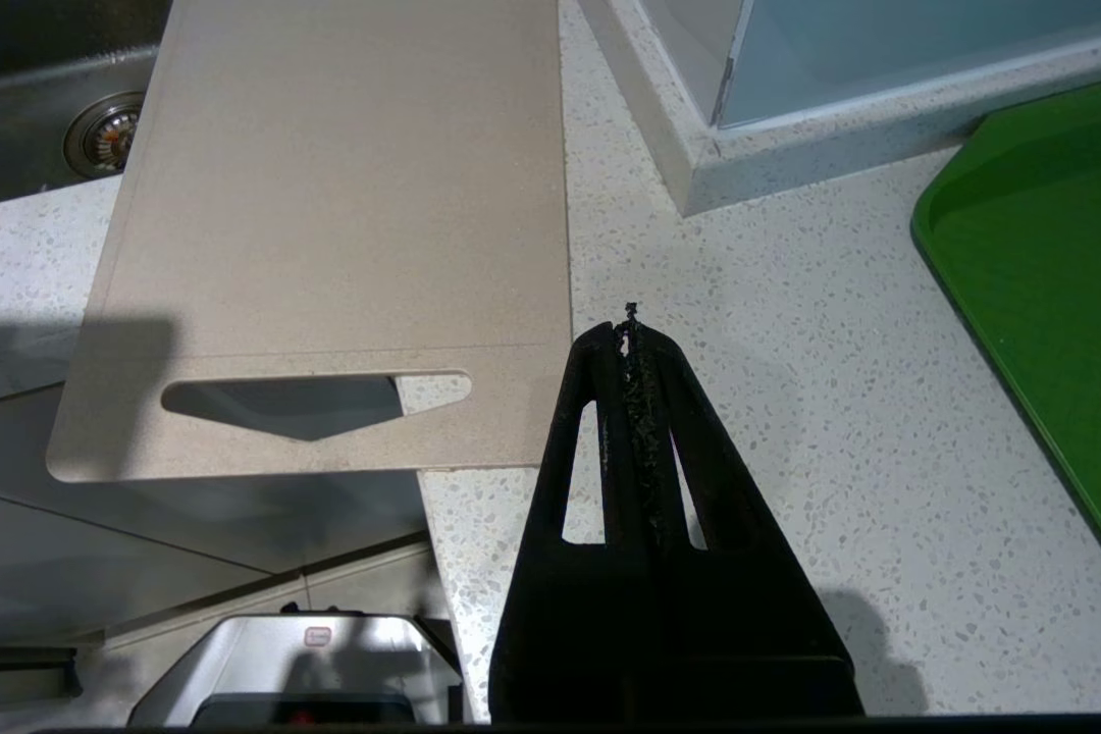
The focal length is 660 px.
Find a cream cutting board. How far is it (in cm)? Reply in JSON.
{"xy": [333, 204], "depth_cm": 36.5}
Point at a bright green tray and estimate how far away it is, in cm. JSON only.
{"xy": [1089, 265], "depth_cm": 34.9}
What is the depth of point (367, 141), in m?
0.38
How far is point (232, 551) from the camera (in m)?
0.88
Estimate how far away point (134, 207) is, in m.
0.37
